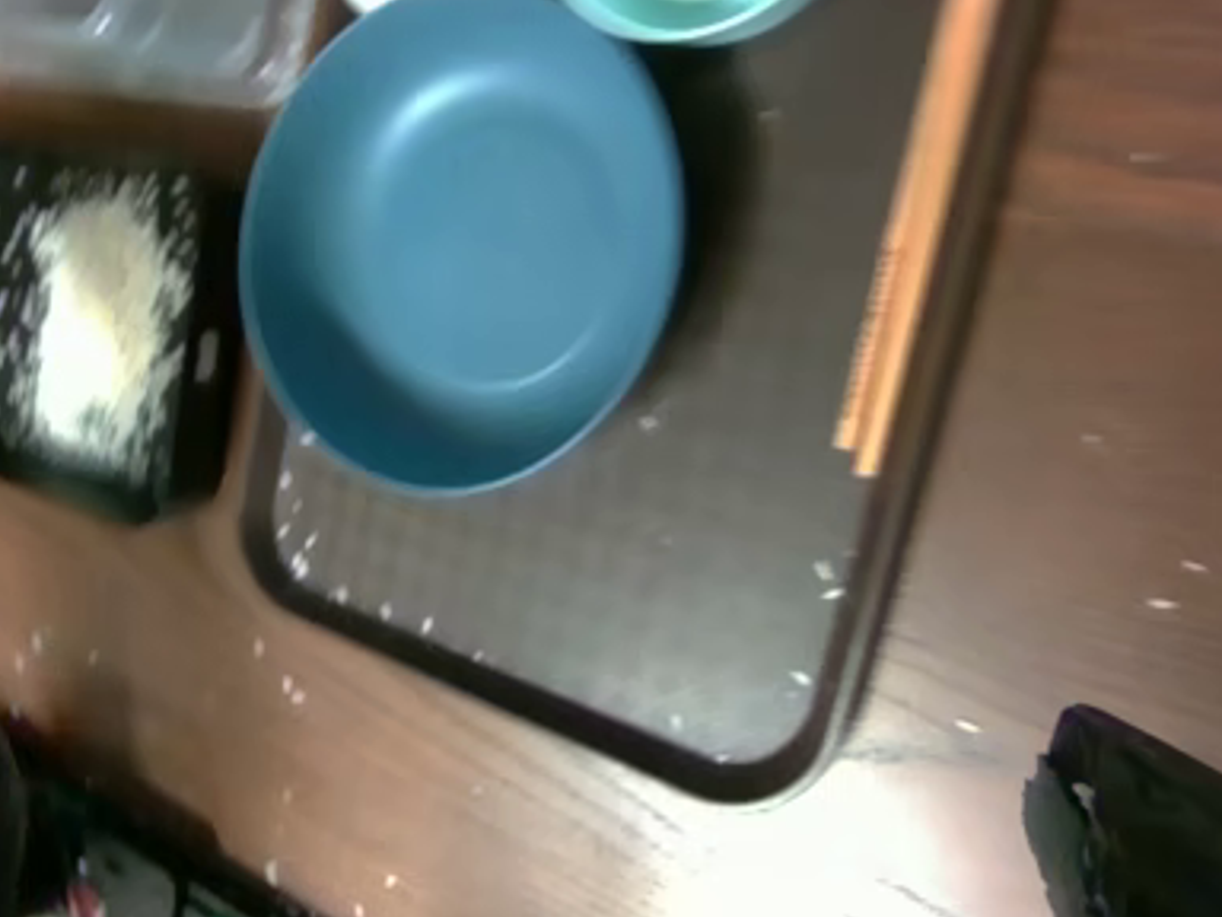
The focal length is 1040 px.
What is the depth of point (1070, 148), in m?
0.342
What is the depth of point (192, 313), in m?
0.492
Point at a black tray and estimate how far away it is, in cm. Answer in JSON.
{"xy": [650, 593], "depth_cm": 41.6}
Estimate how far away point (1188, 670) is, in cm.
32.8
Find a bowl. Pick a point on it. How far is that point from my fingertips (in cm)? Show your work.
Where the fingertips would meet: at (506, 808), depth: about 9.5 cm
Bowl: at (459, 269), depth: about 45.6 cm
Ahead = object depth - fingertip depth = 45.6 - 9.5 = 36.1 cm
Right of the fingertips: about -2.1 cm
Down from the fingertips: about -10.5 cm
Distance = sqrt(ahead^2 + right^2 + down^2) = sqrt(36.1^2 + (-2.1)^2 + (-10.5)^2) = 37.7 cm
